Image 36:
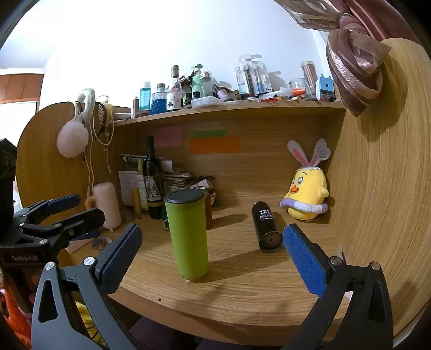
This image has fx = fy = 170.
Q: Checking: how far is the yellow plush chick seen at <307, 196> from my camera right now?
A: 44.3 centimeters
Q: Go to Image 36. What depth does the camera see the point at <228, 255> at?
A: 37.3 centimeters
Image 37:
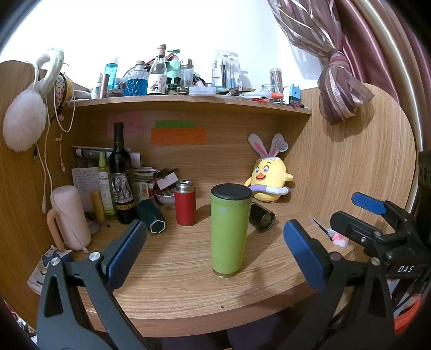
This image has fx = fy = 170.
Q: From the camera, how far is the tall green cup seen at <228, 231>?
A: 24.9 centimeters
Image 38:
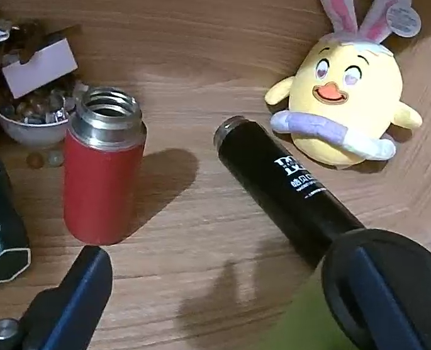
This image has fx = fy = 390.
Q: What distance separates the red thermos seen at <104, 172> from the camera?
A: 27.2 centimeters
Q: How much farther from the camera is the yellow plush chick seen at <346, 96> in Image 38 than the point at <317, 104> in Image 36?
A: 13.7 centimeters
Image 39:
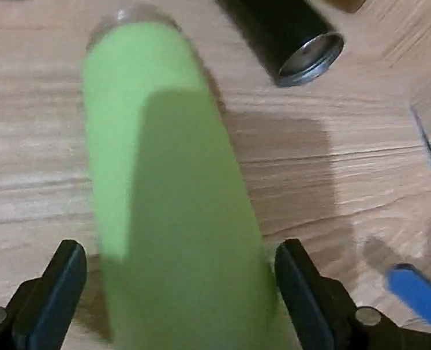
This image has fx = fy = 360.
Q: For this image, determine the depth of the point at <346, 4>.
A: 44.1 centimeters
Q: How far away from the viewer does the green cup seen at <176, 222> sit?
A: 11.0 centimeters
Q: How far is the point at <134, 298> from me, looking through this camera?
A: 10.5 centimeters
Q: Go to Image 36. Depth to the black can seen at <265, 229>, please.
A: 37.3 centimeters
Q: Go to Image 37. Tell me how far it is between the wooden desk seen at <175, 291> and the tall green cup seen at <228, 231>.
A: 15.7 centimeters
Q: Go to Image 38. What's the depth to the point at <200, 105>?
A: 53.9 centimeters
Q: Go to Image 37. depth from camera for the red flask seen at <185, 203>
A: 44.5 centimeters
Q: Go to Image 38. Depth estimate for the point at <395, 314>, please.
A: 8.3 centimeters
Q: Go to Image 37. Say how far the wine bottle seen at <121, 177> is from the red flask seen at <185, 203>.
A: 19.3 centimeters
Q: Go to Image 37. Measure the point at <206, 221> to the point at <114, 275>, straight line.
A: 45.2 centimeters
